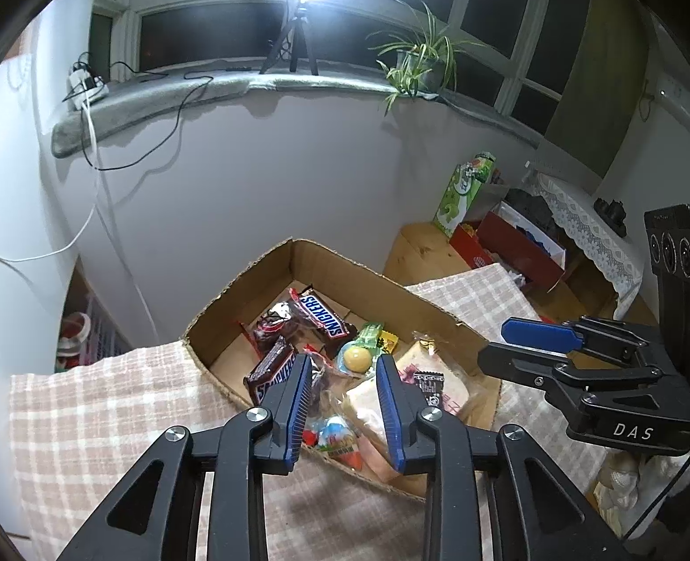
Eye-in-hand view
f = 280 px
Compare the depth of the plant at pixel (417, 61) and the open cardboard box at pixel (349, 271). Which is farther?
The plant sits farther back.
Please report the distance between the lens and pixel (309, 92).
Somewhere near 46.7 cm.
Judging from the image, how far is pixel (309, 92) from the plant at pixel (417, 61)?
Looks like 25.7 cm.
